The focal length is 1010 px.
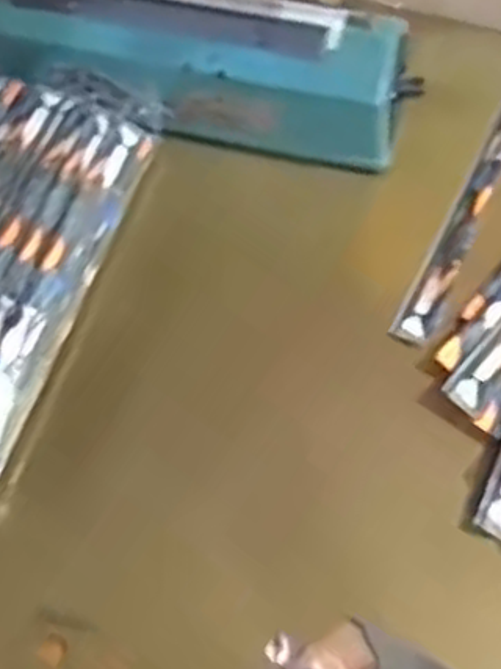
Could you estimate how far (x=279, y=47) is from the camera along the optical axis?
22.91 inches

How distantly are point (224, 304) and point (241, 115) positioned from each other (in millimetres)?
116

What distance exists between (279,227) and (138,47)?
0.140 m

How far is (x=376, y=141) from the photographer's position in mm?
601

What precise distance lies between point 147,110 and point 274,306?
14.5cm

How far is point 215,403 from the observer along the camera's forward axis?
58.8cm

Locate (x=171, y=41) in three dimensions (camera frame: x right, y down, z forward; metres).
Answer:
(-0.048, -0.177, 0.600)

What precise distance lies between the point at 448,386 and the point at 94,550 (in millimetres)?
206

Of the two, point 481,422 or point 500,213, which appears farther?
point 500,213

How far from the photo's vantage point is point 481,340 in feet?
1.821

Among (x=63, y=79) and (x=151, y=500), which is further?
(x=63, y=79)

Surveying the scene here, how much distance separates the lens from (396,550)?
1.912 feet

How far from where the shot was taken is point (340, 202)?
0.622 meters

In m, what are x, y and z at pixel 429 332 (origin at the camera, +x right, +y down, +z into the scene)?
(0.101, -0.001, 0.568)

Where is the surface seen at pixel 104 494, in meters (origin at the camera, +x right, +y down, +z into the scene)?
(-0.079, 0.086, 0.557)

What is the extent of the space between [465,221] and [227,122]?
15.7cm

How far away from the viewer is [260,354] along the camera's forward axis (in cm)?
60.0

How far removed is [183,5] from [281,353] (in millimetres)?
215

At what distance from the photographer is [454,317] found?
1.871 ft

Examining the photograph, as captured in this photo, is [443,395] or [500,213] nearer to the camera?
[443,395]

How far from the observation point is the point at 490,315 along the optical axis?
0.563 metres
